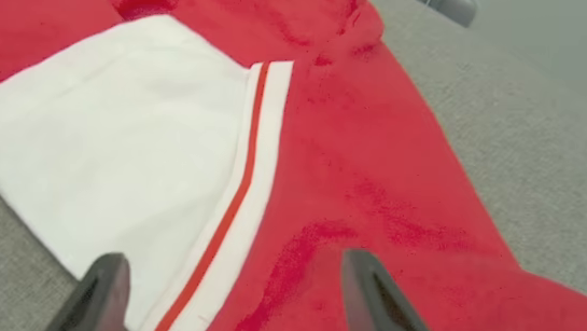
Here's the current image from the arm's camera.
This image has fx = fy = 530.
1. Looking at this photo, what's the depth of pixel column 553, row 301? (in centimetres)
15.7 centimetres
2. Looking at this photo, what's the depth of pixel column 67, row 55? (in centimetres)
21.8 centimetres
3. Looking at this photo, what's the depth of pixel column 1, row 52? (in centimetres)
21.2 centimetres
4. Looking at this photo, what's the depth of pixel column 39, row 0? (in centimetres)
23.3 centimetres
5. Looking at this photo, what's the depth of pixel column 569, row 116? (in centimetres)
34.6 centimetres
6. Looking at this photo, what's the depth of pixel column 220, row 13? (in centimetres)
29.5 centimetres
